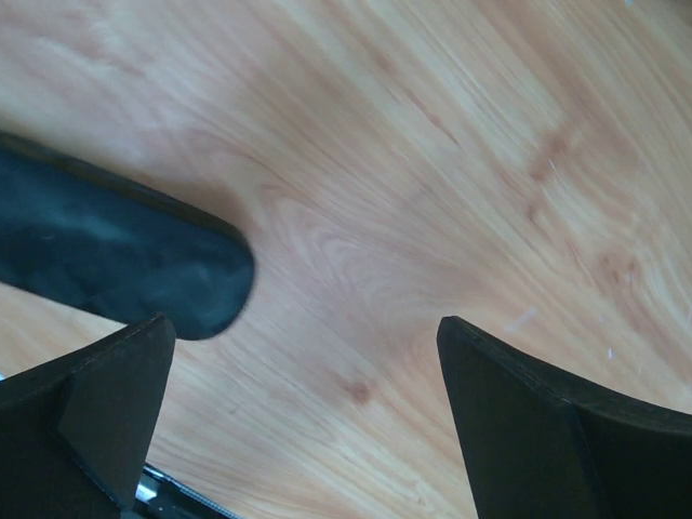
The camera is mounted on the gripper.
Tool tip moves 120 mm along its heading. Still short of the black oblong case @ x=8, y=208 afterwards? True or false? False.
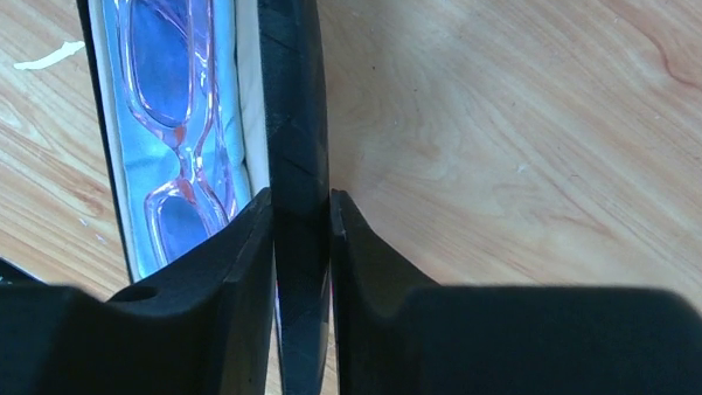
Tool tip moves 40 mm along its heading. Still short of the white scrap @ x=73, y=46 afterwards? True or false? True.
